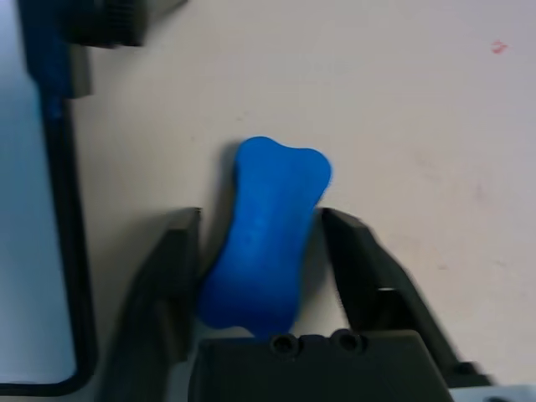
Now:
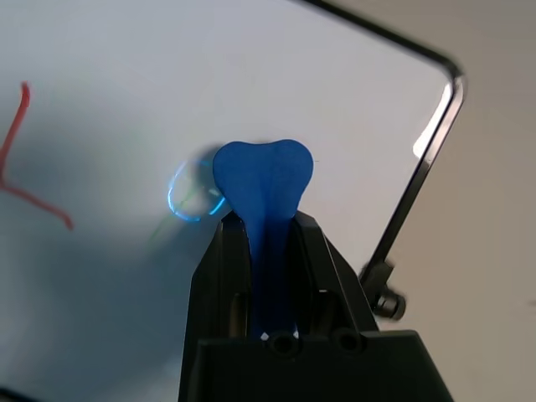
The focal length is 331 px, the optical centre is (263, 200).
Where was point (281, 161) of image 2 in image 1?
moved
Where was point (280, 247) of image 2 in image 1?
moved
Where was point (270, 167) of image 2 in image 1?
moved
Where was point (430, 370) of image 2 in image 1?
on the gripper
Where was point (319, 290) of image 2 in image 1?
on the gripper
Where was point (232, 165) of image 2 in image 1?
moved
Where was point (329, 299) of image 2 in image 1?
on the gripper
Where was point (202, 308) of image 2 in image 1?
on the gripper
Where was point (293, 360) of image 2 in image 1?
on the gripper
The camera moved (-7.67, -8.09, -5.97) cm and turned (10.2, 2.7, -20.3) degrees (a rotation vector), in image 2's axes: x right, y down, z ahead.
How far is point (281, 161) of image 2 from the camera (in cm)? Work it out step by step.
Same point in image 1: it moved, so can't triangulate
Depth by eye ≈ 13.1 cm
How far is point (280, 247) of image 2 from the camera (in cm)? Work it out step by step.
Same point in image 1: it moved, so can't triangulate
Depth by eye ≈ 12.6 cm
